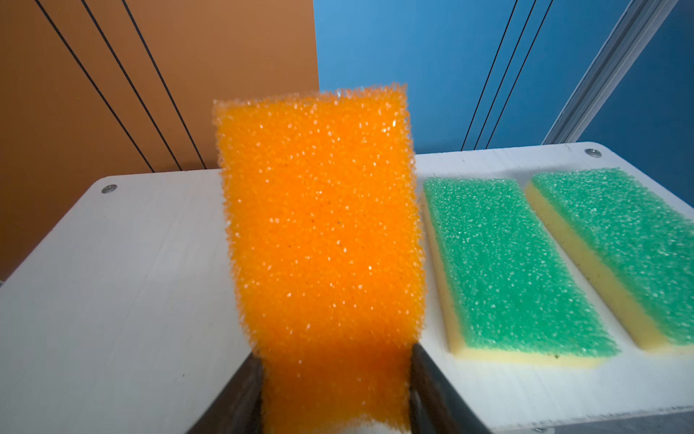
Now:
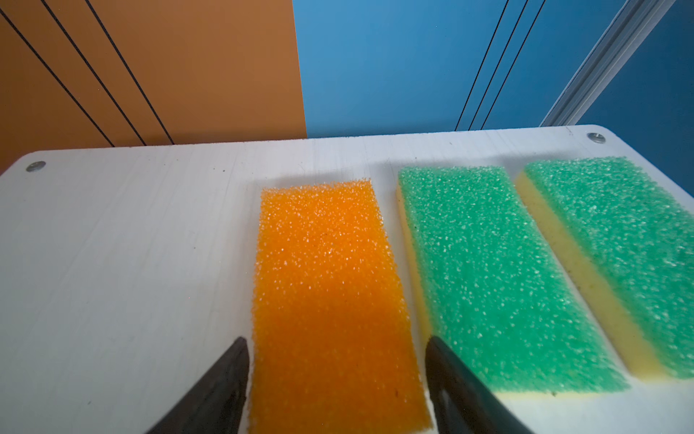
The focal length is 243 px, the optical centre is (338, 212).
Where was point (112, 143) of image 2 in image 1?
[152, 169]
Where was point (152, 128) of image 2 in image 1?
[188, 154]
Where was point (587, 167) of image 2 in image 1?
[586, 177]
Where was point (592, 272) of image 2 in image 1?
[598, 263]
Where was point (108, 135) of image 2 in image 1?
[151, 163]
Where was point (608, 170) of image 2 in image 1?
[605, 179]
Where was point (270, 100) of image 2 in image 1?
hidden
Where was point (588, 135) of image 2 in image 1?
[585, 150]
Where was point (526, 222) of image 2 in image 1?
[534, 224]
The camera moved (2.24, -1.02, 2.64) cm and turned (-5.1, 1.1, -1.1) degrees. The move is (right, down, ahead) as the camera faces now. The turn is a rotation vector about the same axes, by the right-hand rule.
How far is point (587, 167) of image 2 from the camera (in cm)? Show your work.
In image 1: (586, 177)
Lens distortion: small
Corrected for the turn = (586, 177) rotated by (5.1, -1.1, 1.1) degrees = (581, 160)
Parallax in y = 160 - 167 = -7 px, too small to triangulate
Depth ~ 15.7 cm
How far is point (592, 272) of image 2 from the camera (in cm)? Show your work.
In image 1: (598, 263)
Lens distortion: small
Corrected for the turn = (598, 263) rotated by (5.1, -1.1, 1.1) degrees = (584, 245)
Parallax in y = 245 - 272 = -27 px
Pixels from centre = 245 - 212 = 33 px
Depth = (focal length * move down - pixels from centre * move ahead) / parallax = (243 * (-1.02) - 33 * 2.64) / (-27) = (-247.86 - 87.12) / (-27) = -334.98 / (-27) = 12.4 cm
